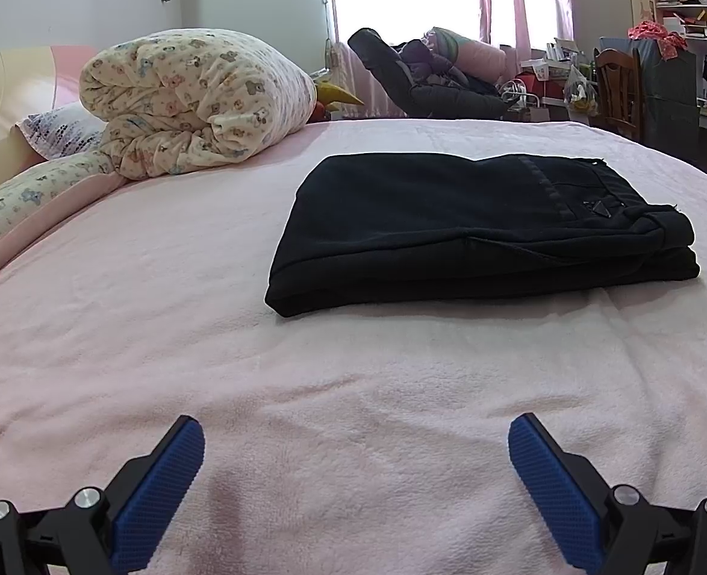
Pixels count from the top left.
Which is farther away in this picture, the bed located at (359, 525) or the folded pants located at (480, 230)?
The folded pants
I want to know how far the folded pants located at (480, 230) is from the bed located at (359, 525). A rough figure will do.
17 centimeters
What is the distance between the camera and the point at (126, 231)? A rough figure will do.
41 centimeters
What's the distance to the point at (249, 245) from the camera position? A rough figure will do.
32 centimeters
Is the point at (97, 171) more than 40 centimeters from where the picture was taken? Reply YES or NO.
YES
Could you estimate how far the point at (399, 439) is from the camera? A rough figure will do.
12 centimeters
